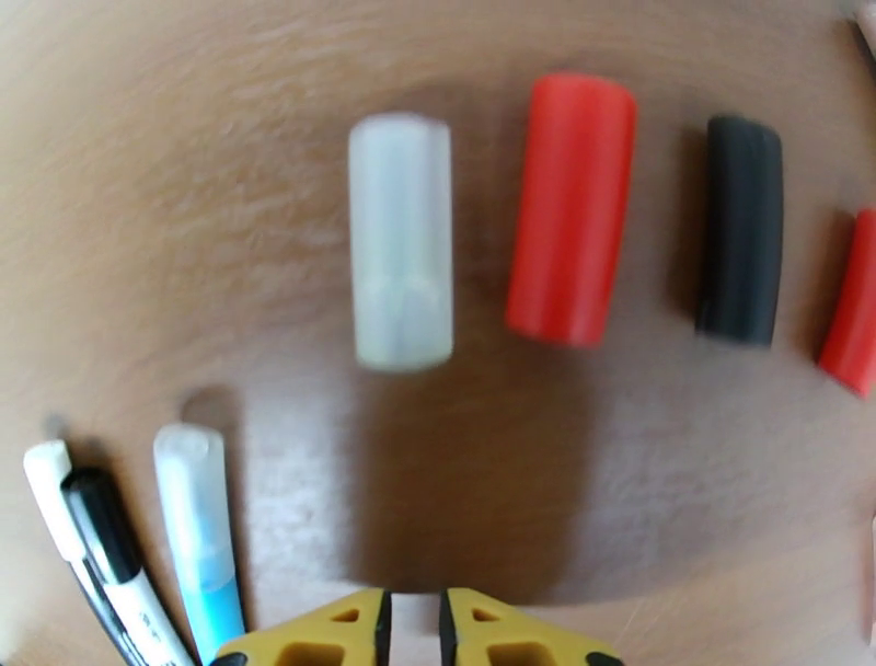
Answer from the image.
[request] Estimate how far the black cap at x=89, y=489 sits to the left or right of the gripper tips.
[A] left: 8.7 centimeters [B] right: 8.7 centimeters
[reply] [A]
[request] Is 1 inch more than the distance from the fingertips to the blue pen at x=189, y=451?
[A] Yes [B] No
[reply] [B]
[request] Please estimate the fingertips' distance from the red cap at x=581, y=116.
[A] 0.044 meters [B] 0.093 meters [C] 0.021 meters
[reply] [B]
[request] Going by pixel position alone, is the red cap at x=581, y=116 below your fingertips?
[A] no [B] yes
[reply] [A]
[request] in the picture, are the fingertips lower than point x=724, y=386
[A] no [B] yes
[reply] [B]
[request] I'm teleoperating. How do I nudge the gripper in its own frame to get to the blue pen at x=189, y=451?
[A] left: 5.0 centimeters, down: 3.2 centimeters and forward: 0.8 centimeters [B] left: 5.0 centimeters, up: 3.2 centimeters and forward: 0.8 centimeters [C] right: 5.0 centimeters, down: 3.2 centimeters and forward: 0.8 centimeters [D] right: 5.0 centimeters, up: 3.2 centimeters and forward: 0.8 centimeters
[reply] [B]
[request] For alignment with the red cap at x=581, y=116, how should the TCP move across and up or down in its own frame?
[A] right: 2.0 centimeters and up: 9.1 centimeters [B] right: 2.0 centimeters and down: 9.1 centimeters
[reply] [A]
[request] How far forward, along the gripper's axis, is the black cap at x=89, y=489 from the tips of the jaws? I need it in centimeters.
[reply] 0.7 centimeters.
